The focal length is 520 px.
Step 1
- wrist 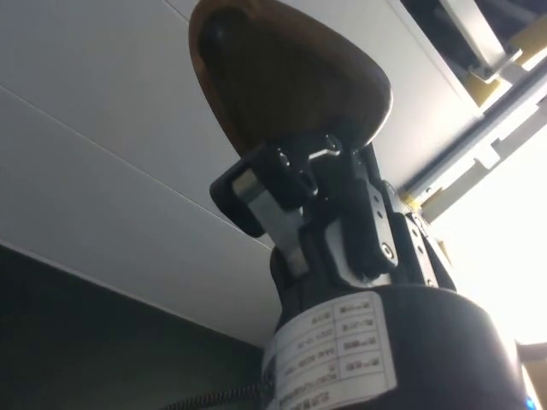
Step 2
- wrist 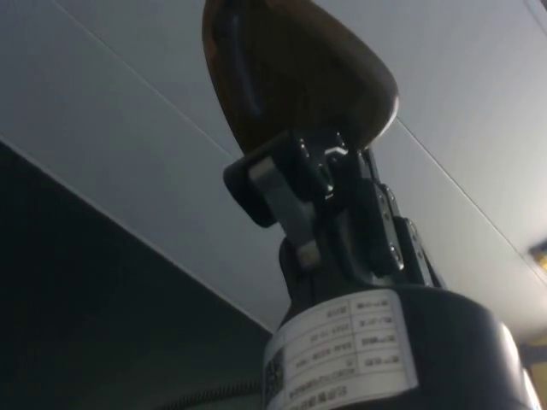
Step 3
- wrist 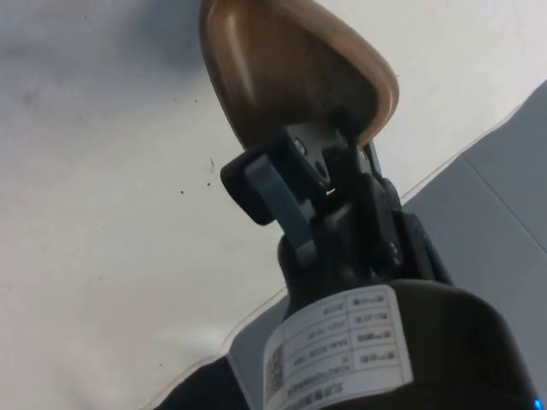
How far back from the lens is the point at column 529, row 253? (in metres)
Around 0.99 metres

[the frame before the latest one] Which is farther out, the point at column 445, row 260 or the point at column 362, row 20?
The point at column 445, row 260

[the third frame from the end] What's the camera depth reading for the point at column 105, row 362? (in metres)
Around 1.49 metres

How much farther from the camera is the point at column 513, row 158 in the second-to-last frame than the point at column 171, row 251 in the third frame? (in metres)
1.01 metres

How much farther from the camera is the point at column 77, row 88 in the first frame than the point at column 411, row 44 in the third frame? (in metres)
0.85 metres

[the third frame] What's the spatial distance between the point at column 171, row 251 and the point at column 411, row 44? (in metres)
Around 0.24 metres

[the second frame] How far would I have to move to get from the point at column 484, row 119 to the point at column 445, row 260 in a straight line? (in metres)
Around 0.49 metres

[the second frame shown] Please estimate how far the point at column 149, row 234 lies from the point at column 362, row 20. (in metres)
Around 0.79 metres

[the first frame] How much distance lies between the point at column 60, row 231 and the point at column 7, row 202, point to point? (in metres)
Around 0.16 metres

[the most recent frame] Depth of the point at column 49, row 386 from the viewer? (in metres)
Around 0.50 metres

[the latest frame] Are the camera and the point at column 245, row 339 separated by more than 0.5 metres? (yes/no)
Yes

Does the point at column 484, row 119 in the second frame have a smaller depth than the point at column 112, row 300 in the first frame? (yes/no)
Yes

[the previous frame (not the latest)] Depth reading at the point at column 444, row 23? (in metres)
Around 1.20 metres

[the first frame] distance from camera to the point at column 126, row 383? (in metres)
Around 1.51 metres

